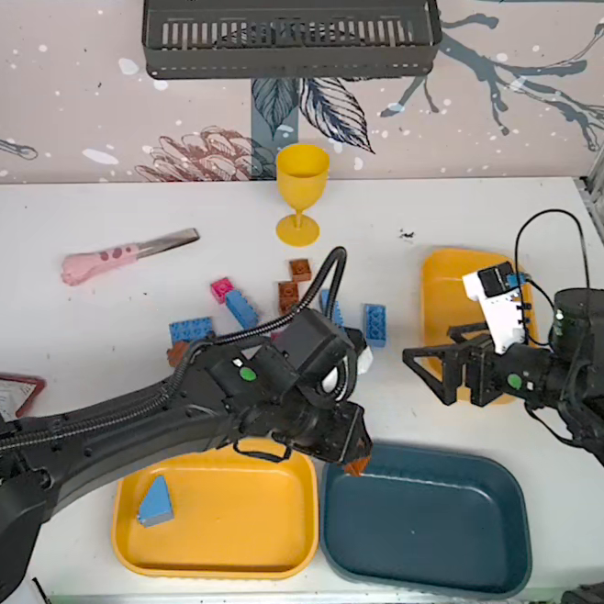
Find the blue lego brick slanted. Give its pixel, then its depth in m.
(156, 508), 0.844 m
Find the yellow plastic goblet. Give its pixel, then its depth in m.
(299, 229), 1.181 m
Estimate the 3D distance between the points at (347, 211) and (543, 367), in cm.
57.1
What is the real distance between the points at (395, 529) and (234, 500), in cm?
20.6
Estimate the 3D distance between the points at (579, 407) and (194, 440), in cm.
35.5
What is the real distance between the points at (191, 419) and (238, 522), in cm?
37.0
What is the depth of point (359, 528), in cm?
84.1
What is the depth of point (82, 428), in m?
0.480
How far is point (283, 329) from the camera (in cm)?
65.8
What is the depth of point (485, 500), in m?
0.864
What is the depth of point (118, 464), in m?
0.511
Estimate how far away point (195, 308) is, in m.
1.078
